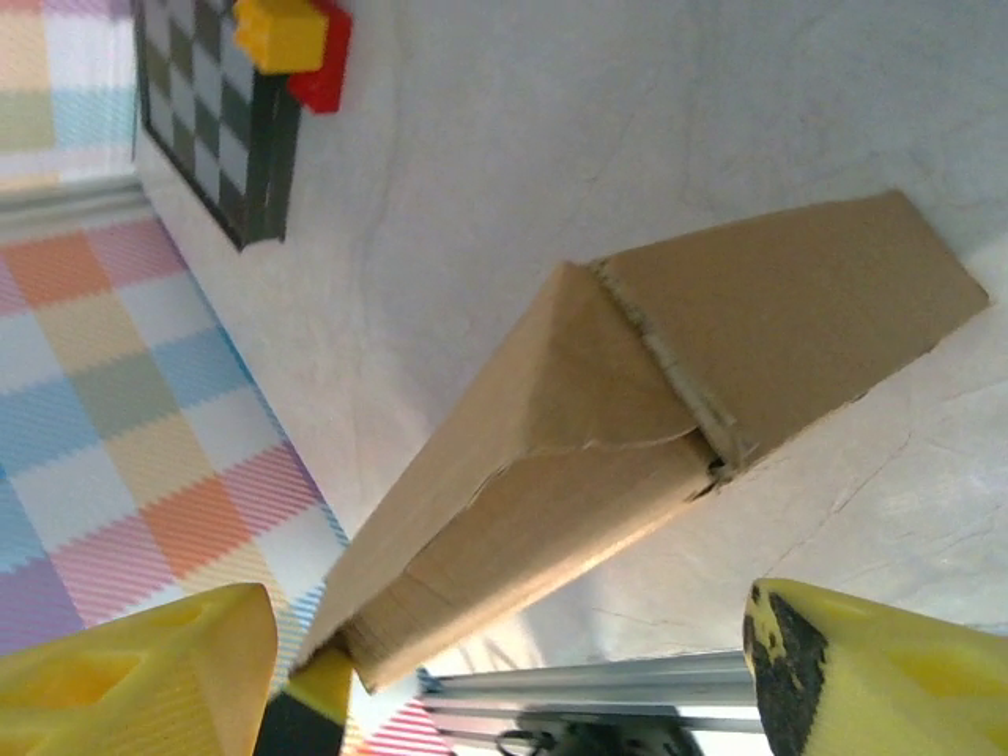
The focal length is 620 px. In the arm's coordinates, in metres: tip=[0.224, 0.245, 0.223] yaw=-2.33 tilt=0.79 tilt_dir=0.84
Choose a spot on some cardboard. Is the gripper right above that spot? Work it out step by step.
Cardboard: at (659, 366)
Where the gripper would land: (672, 480)
Gap right in the image ~ -0.009 m
Gap up in the image ~ 0.020 m
Image right, in the arm's axes = (cos(yaw), sin(yaw)) = (cos(-2.33), sin(-2.33)) = (-0.688, -0.725)
Image up, in the arm's axes = (-sin(yaw), cos(yaw)) = (0.725, -0.688)
Move = gap right * image right + gap up * image up = -0.009 * (-0.688, -0.725) + 0.020 * (0.725, -0.688) = (0.021, -0.007) m
Goal = tip + move = (0.224, 0.245) + (0.021, -0.007) = (0.245, 0.238) m
Length of the move = sqrt(0.021**2 + (-0.007)**2) = 0.022 m
Lined up (within 0.02 m)? 0.022 >= 0.02, so no
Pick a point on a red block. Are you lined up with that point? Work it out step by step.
Red block: at (317, 90)
Where the gripper would land: (672, 480)
Gap right in the image ~ -0.354 m
Gap up in the image ~ 0.059 m
Image right, in the arm's axes = (cos(yaw), sin(yaw)) = (cos(-2.33), sin(-2.33)) = (-0.688, -0.725)
Image up, in the arm's axes = (-sin(yaw), cos(yaw)) = (0.725, -0.688)
Move = gap right * image right + gap up * image up = -0.354 * (-0.688, -0.725) + 0.059 * (0.725, -0.688) = (0.286, 0.216) m
Goal = tip + move = (0.224, 0.245) + (0.286, 0.216) = (0.510, 0.461) m
Length of the move = sqrt(0.286**2 + 0.216**2) = 0.358 m
Lined up (within 0.02 m)? 0.358 >= 0.02, so no
